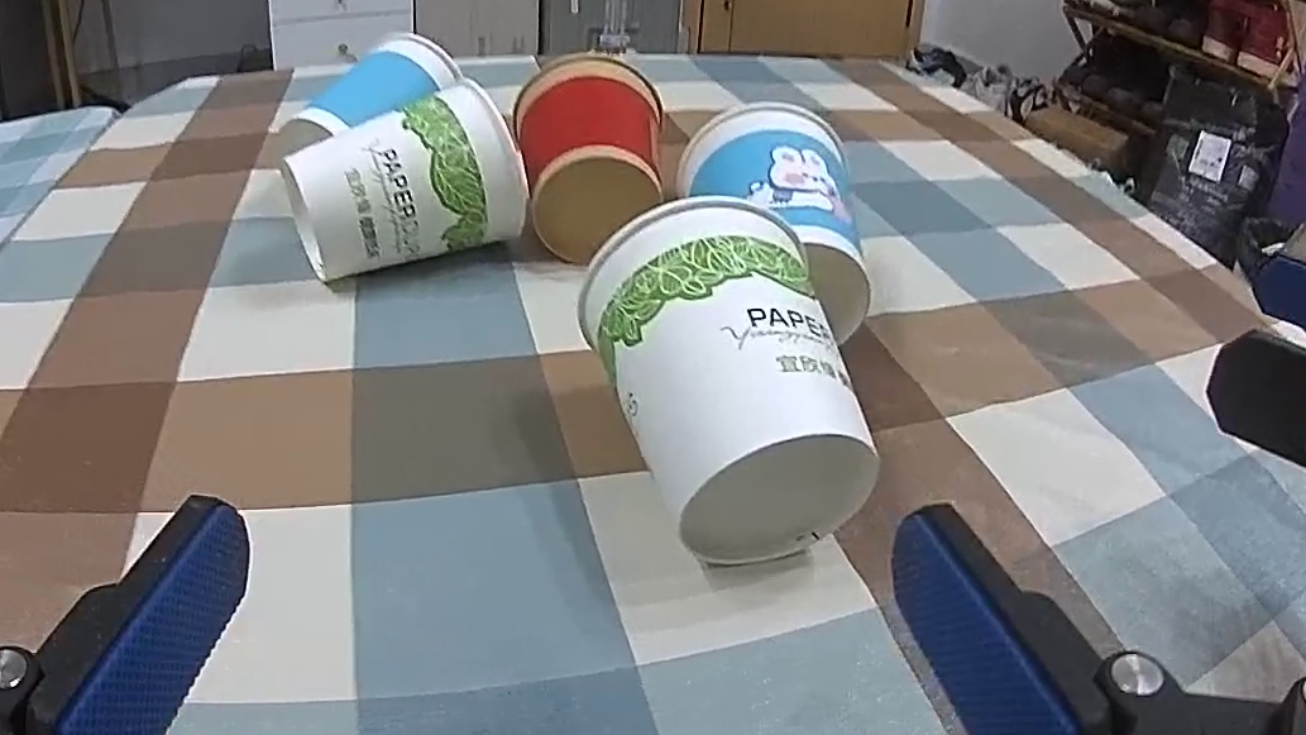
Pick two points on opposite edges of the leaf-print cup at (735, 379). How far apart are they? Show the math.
Physical span ~ 11.2 cm
Endpoints: (655, 210), (813, 542)
Span in pixels = sqrt((813 - 655)**2 + (542 - 210)**2) = 368 px
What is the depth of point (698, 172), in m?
0.332
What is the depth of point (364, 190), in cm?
32.2
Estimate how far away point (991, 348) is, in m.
0.324
